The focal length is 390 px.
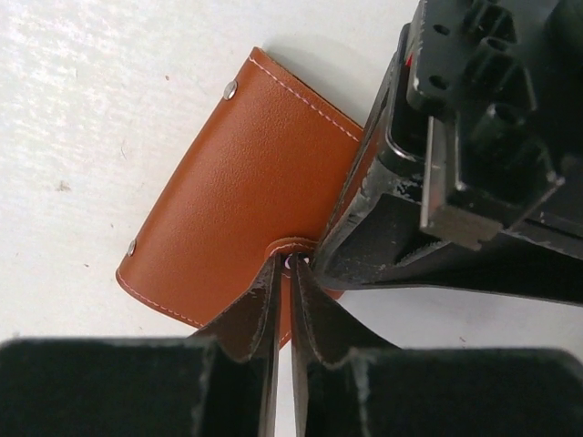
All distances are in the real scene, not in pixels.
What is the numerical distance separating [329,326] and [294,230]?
70 mm

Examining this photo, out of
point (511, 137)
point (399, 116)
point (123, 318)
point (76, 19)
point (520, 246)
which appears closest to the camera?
point (511, 137)

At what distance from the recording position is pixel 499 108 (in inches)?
2.05

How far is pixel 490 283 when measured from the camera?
10.7 centimetres

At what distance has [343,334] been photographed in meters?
0.077

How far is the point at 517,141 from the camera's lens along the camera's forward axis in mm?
49

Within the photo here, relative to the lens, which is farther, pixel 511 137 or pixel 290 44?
pixel 290 44

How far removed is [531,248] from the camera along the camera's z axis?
0.097 meters

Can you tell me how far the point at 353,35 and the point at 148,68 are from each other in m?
0.071

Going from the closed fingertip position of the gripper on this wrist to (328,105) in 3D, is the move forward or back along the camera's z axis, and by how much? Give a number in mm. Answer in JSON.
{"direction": "back", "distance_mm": 18}

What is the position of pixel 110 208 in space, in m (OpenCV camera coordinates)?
(-0.072, -0.004, 0.156)

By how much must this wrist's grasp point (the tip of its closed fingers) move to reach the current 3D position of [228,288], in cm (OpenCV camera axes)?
(-2.3, 1.1, 0.8)

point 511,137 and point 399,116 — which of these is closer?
point 511,137

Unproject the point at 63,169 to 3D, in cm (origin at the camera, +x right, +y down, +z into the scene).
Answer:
(-8.7, -1.8, 14.8)

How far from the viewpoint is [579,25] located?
6.4cm

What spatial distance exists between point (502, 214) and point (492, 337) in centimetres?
17.9

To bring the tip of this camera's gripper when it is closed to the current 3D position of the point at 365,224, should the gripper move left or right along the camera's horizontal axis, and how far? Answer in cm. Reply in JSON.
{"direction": "right", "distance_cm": 2.2}

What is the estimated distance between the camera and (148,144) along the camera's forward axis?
145 mm

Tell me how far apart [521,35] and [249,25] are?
8.8 cm

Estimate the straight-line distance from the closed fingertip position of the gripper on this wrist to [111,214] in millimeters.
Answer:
73

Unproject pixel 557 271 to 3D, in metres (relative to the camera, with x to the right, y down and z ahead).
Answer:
(0.066, 0.013, 0.097)

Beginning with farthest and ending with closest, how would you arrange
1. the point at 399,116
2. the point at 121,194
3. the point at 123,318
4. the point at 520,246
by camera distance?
the point at 123,318 → the point at 121,194 → the point at 520,246 → the point at 399,116

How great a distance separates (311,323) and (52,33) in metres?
0.124

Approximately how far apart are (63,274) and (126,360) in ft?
0.532

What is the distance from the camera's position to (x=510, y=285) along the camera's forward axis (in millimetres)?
104

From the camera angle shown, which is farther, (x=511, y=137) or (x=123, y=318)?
(x=123, y=318)

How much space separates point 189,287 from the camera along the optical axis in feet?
0.511
